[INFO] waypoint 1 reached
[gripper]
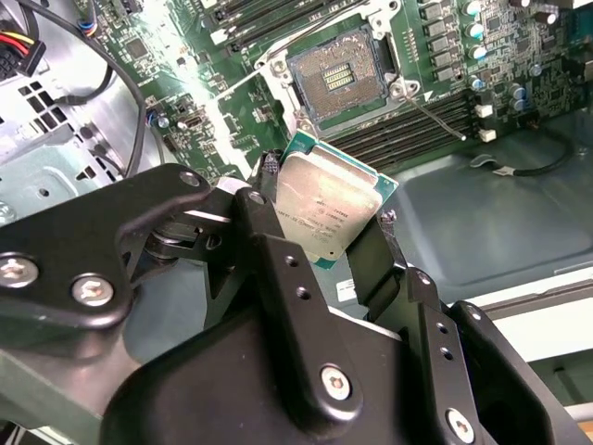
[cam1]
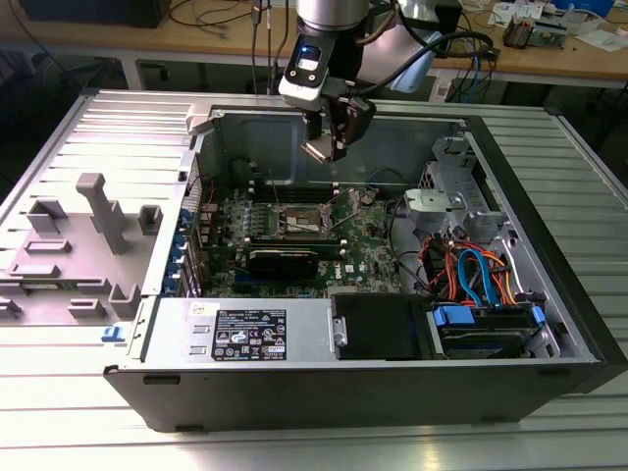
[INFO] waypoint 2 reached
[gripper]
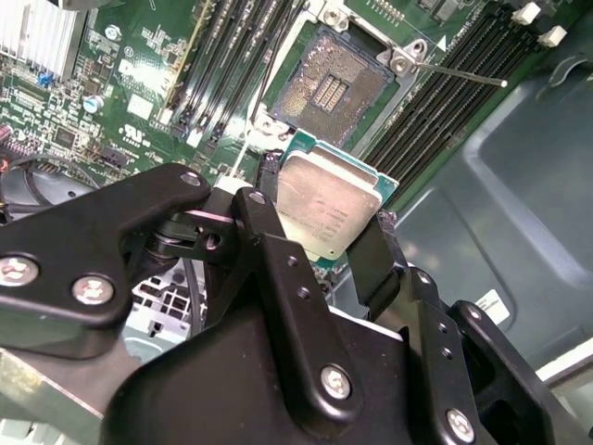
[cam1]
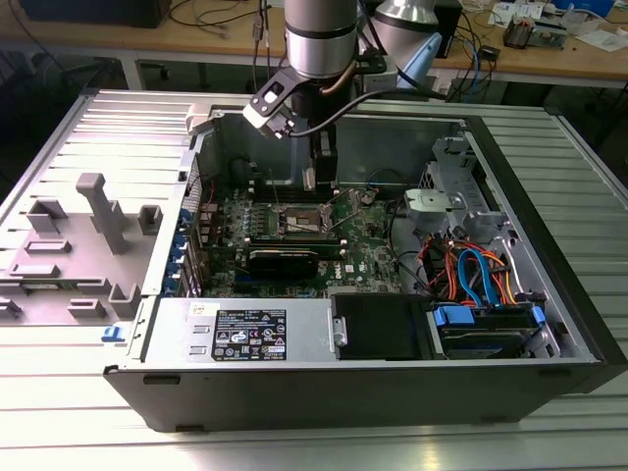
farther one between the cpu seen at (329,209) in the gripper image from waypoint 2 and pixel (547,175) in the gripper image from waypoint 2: Pixel (547,175) in the gripper image from waypoint 2.
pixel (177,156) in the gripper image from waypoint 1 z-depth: 297 millimeters.
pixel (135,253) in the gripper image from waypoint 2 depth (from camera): 92 millimeters.
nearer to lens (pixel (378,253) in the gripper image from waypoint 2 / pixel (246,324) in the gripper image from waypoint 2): Pixel (246,324) in the gripper image from waypoint 2.
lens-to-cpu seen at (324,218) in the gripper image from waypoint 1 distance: 155 millimeters.
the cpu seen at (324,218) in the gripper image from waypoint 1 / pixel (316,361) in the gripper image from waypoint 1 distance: 94 millimeters.
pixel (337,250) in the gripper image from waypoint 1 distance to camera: 163 millimeters.
